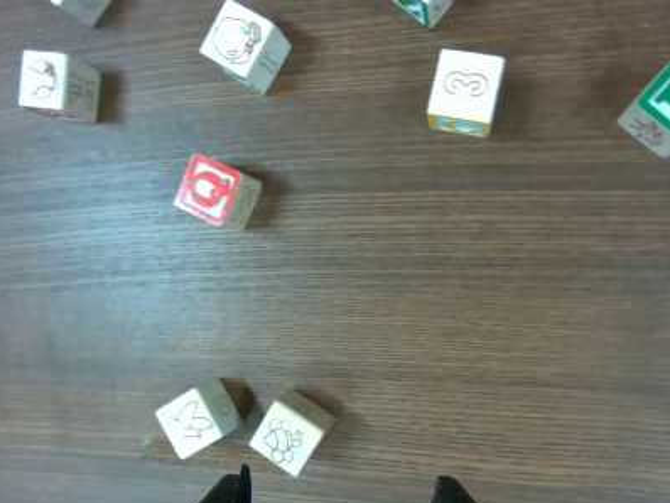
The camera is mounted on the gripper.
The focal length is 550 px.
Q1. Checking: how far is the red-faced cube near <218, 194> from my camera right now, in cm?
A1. The z-distance from the camera to the red-faced cube near <218, 194> is 27.9 cm.

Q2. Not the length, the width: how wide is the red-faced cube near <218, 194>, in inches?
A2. The real-world width of the red-faced cube near <218, 194> is close to 1.5 in.

